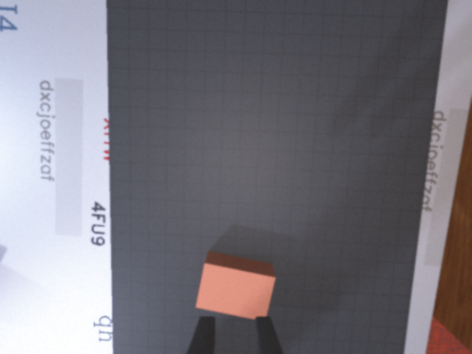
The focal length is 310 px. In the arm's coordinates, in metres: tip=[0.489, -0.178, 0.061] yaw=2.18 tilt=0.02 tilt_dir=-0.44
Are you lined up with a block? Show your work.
Block: pixel (236, 286)
Spot straight below the gripper: (238, 252)
Offset right in the picture ≈ -0.001 m
Offset up in the picture ≈ -0.015 m
Picture right, in the arm's axes = (cos(yaw), sin(yaw)) = (cos(2.18), sin(2.18)) = (-0.572, 0.820)
Picture up, in the arm's axes = (-sin(yaw), cos(yaw)) = (-0.820, -0.572)
Move = offset right × picture right + offset up × picture up = -0.001 × (-0.572, 0.820) + (-0.015) × (-0.820, -0.572) = (0.013, 0.008) m
Goal = tip + move = (0.489, -0.178) + (0.013, 0.008) = (0.502, -0.170) m
Distance to move = √(0.013² + 0.008²) = 0.015 m
Lined up (within 0.02 m)? 0.015 < 0.02, so yes
